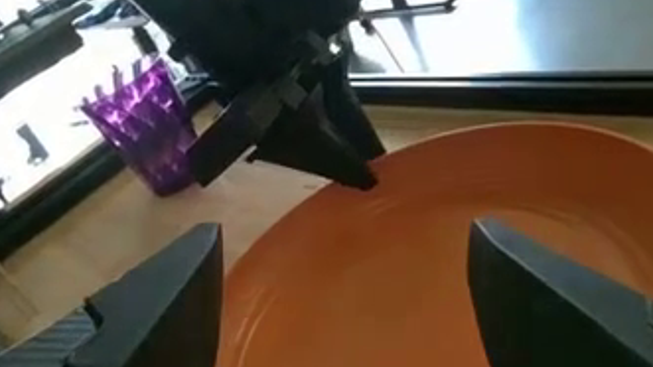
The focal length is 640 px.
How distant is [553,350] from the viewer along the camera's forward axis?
0.267 ft

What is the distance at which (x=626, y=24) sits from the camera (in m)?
2.407

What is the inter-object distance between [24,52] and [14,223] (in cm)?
52.2

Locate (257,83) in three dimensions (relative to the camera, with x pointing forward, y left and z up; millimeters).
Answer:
(359, 39, 56)

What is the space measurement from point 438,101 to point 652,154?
0.748 feet

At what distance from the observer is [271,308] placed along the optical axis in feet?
1.199

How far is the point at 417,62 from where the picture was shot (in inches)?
115.68

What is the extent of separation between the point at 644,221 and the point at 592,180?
0.037 metres

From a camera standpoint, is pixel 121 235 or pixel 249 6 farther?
pixel 121 235

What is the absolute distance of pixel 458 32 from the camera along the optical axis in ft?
9.930

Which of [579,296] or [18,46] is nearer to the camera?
[579,296]

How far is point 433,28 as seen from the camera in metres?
3.203

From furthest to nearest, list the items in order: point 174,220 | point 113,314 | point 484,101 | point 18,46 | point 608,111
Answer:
point 18,46 > point 174,220 > point 484,101 > point 608,111 > point 113,314

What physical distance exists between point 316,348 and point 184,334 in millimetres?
270

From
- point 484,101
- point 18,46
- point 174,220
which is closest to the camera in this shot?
point 484,101

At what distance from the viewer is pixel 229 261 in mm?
458

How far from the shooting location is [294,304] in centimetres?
36.7

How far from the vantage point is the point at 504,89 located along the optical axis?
0.456 meters

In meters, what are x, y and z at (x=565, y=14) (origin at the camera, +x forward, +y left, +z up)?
(2.686, -0.984, 0.701)

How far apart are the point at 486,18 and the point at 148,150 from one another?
270.1cm

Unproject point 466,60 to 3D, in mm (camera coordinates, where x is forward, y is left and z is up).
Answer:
(2740, -587, 524)

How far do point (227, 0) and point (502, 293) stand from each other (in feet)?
0.959

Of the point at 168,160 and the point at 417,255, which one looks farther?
the point at 168,160
